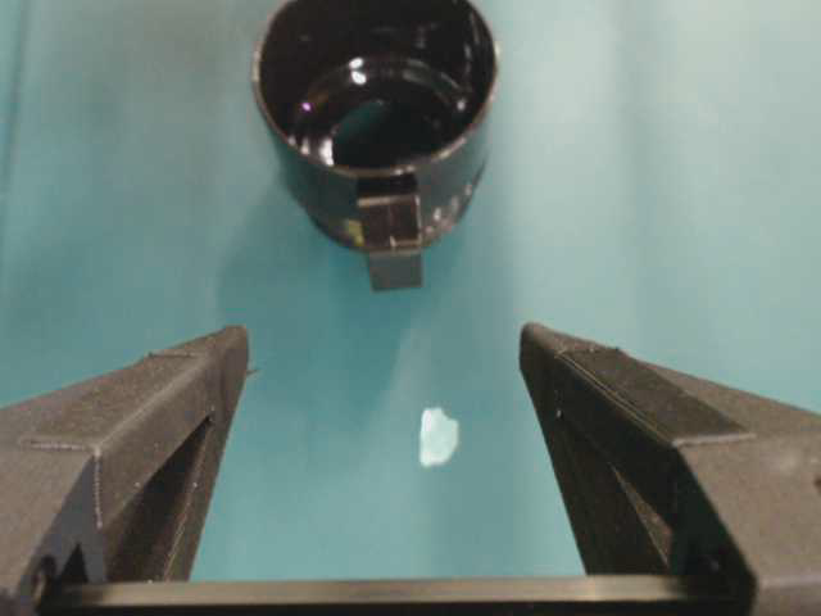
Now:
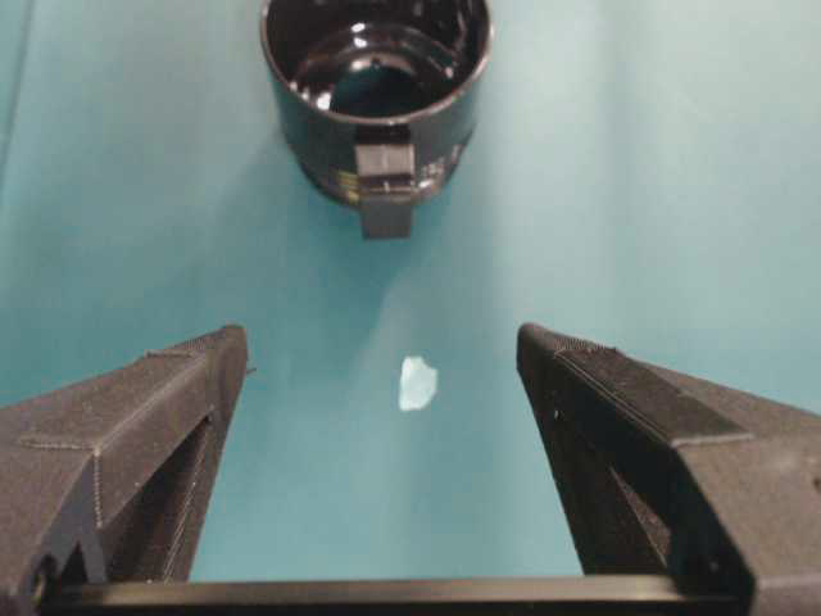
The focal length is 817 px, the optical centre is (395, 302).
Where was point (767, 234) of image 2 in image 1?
[802, 256]
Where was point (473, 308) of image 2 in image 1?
[494, 352]
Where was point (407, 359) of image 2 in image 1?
[426, 411]
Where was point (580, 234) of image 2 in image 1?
[602, 267]
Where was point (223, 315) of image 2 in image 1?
hidden
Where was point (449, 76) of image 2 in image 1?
[459, 108]
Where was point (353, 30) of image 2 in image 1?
[351, 65]
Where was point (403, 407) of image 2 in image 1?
[424, 460]
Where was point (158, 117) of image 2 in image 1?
[159, 166]
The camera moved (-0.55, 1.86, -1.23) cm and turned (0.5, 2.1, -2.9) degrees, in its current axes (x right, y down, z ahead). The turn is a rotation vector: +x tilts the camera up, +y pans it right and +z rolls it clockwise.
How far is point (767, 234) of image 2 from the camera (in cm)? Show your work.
In image 1: (802, 256)
Lens distortion: small
Corrected for the turn = (802, 256) rotated by (-0.5, -2.1, 2.9) degrees = (767, 283)
Disparity in y = 283 - 234 = 49 px
Pixels from centre = 283 - 302 = -19 px
Depth = (focal length * move down - pixels from centre * move ahead) / disparity = (817 * 1.86 - (-19) * (-1.23)) / 49 = (1519.62 - 23.37) / 49 = 1496.25 / 49 = 30.5 cm
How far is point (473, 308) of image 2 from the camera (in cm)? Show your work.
In image 1: (494, 352)
Lens distortion: small
Corrected for the turn = (494, 352) rotated by (-0.5, -2.1, 2.9) degrees = (461, 363)
Disparity in y = 363 - 308 = 55 px
Pixels from centre = 363 - 302 = 61 px
Depth = (focal length * move down - pixels from centre * move ahead) / disparity = (817 * 1.86 - 61 * (-1.23)) / 55 = (1519.62 - (-75.03)) / 55 = 1594.65 / 55 = 29.0 cm
